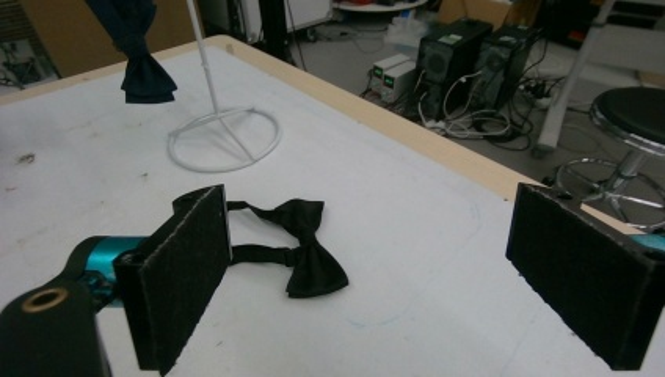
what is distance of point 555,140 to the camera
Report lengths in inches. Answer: Approx. 54.5 in.
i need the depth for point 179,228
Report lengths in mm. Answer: Approx. 71 mm.
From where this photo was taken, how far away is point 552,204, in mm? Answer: Approx. 83 mm.
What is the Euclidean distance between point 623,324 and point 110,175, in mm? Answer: Approx. 438 mm.
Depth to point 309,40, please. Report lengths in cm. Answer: Approx. 245.8 cm.
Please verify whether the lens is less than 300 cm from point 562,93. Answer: Yes.
